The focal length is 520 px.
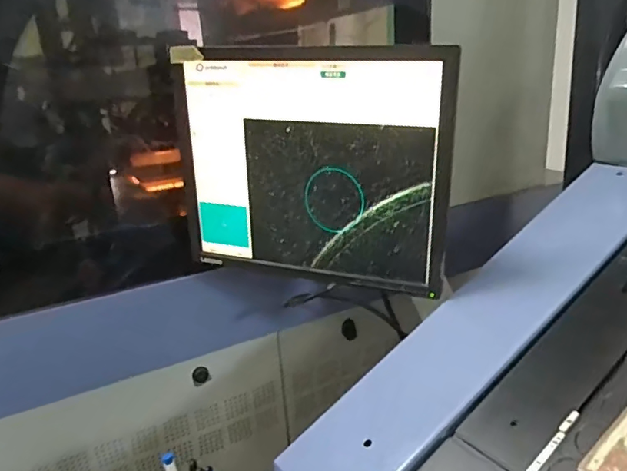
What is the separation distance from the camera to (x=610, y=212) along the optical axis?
2.192 feet

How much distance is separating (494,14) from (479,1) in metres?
0.048

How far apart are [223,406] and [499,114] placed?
910 millimetres

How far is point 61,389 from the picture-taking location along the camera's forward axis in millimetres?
845

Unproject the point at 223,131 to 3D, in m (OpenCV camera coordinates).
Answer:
(-0.125, -0.145, 0.726)

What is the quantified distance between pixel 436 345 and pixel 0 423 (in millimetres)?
673

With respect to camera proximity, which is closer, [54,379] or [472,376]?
[472,376]

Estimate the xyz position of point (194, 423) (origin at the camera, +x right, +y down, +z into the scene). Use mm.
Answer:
(-231, 364, 1011)

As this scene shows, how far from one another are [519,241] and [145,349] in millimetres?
642

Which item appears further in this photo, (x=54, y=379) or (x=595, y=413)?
(x=54, y=379)

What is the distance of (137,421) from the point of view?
950 millimetres

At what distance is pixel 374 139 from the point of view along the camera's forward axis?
63.7 cm

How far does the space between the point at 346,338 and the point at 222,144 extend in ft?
1.906

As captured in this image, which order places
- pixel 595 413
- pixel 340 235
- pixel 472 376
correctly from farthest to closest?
pixel 340 235 → pixel 472 376 → pixel 595 413

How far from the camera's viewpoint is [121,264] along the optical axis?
1292mm

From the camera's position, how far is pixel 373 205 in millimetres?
665

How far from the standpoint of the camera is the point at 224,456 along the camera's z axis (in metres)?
1.057

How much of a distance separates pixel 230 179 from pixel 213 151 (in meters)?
0.046

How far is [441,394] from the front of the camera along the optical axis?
54.3 centimetres

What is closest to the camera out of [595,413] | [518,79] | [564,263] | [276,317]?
[595,413]

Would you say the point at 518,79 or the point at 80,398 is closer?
the point at 80,398

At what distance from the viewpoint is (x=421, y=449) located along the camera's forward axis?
507 mm

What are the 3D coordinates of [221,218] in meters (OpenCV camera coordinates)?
(-0.138, -0.025, 0.786)
